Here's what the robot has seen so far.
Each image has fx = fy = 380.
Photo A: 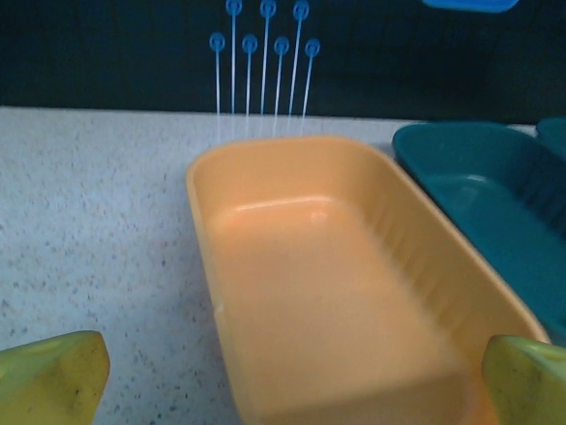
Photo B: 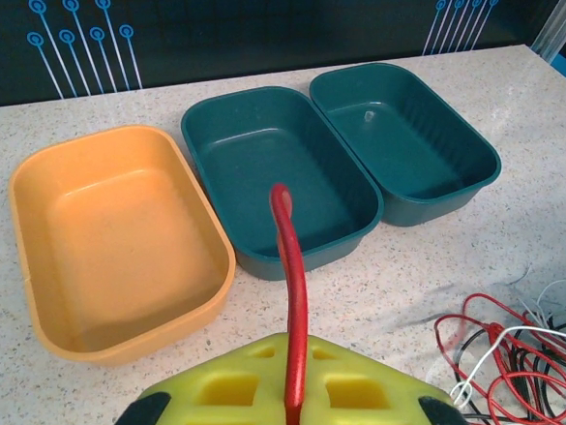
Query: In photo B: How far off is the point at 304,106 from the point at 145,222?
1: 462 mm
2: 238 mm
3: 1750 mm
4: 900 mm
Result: 2
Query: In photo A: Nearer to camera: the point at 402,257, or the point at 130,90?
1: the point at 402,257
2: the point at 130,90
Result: 1
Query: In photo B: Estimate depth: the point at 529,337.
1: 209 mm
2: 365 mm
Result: 2
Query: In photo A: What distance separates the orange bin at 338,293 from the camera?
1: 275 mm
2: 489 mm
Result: 1
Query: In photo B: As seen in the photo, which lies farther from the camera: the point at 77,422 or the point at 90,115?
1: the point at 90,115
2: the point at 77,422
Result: 1
